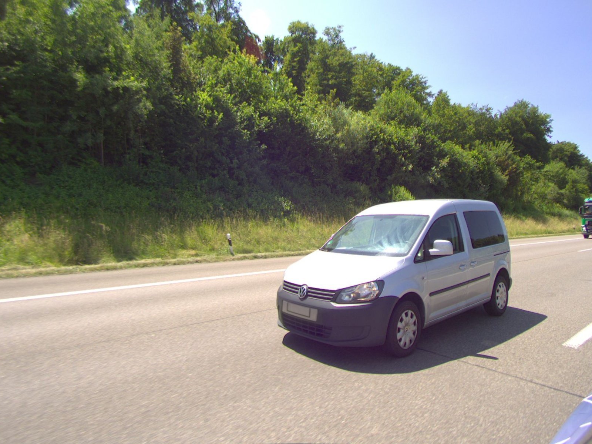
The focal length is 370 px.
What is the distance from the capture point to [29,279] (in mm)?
9413

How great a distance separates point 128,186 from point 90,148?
5163mm

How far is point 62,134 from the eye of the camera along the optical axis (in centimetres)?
1791

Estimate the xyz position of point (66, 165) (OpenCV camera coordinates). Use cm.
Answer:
(-1091, -259, 1757)

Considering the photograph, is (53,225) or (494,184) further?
(494,184)

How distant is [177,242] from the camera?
15930 mm

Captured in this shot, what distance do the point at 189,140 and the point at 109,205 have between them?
6602 millimetres

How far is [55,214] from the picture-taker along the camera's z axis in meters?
14.6

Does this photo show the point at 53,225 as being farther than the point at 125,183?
No

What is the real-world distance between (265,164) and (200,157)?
4831 millimetres

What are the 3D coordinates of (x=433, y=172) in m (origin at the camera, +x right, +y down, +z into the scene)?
(13.36, -4.57, 35.46)

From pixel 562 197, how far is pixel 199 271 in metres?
81.7

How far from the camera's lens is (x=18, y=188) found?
49.4 feet

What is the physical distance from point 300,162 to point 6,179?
17239mm

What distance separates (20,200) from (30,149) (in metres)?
3.55

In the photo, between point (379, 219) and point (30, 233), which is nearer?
point (379, 219)

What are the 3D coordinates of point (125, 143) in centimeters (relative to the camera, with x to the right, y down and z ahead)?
(-983, -434, 2121)

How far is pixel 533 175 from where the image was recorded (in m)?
57.9

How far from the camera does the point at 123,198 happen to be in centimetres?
1667

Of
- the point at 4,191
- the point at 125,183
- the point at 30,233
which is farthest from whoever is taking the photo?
the point at 125,183

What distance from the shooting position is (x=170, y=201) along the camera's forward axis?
17.6m

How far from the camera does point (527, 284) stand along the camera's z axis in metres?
8.44

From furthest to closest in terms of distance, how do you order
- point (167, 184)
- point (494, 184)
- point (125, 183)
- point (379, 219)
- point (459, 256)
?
point (494, 184) > point (167, 184) > point (125, 183) > point (379, 219) > point (459, 256)
